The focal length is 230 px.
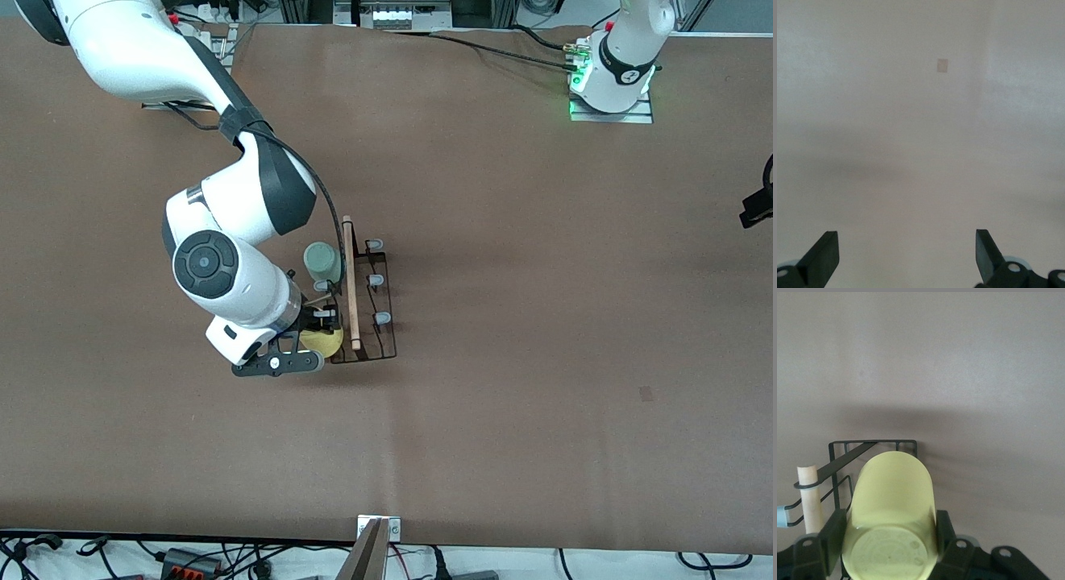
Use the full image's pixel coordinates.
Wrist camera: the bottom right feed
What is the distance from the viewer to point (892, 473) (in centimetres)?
16.9

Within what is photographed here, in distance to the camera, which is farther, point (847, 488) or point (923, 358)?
point (847, 488)

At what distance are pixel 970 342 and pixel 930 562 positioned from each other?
0.267m

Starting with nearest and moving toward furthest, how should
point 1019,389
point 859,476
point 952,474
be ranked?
point 859,476 → point 1019,389 → point 952,474

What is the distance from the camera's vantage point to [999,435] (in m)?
0.322

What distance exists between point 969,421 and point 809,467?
0.716 ft

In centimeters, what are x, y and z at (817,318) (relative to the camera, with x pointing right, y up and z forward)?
(-14.6, 16.6, 31.7)

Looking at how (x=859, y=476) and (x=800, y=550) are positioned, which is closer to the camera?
(x=800, y=550)

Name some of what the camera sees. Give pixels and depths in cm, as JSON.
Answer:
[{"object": "yellow cup", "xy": [890, 516], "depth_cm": 12.8}]

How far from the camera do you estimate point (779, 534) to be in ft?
1.258

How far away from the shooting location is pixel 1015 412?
31.5cm

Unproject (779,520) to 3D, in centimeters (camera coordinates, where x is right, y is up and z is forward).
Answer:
(-12.8, -7.7, 20.0)

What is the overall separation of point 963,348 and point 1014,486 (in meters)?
0.202

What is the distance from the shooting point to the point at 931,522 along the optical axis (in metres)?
0.143

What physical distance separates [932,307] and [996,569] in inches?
11.90

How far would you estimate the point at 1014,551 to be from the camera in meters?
0.108

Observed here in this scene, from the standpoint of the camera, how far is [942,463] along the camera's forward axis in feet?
1.103

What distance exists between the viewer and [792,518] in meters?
0.210
